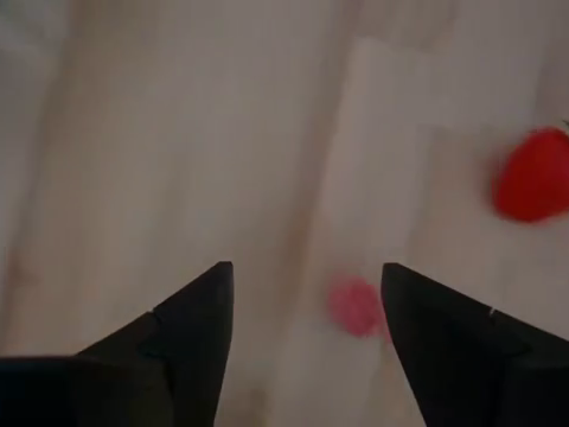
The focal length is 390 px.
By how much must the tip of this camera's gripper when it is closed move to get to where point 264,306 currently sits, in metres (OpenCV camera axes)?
(-0.017, 0.024, 0.073)

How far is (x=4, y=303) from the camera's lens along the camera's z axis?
17.9 centimetres

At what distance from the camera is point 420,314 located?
0.276ft

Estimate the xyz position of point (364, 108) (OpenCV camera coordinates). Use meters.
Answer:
(0.039, -0.051, 0.189)

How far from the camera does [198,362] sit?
71 millimetres

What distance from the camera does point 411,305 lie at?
0.287ft

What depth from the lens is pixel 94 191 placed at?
0.183 meters

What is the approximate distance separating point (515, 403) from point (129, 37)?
0.206 metres

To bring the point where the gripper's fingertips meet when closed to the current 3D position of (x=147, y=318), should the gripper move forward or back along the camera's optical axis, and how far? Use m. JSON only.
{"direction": "back", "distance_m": 0.039}

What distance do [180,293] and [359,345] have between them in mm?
125

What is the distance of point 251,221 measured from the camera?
18.5 centimetres

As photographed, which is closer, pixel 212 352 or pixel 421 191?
pixel 212 352

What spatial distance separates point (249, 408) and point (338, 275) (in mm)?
76

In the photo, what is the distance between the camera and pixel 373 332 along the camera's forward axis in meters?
0.180

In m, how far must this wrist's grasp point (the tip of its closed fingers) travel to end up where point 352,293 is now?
0.077

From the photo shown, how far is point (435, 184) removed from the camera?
18.8cm

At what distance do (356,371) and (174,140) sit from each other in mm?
141

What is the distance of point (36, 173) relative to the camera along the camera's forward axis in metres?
0.182

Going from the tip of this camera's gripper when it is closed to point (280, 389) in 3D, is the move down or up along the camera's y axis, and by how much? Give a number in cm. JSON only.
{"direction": "down", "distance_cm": 6.4}

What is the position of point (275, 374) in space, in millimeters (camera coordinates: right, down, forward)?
(-4, 76, 181)

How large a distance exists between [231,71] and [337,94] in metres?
0.053

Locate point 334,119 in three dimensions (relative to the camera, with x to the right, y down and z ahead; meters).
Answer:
(0.024, -0.046, 0.188)

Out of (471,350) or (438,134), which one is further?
(438,134)

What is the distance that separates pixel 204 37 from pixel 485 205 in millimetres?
161
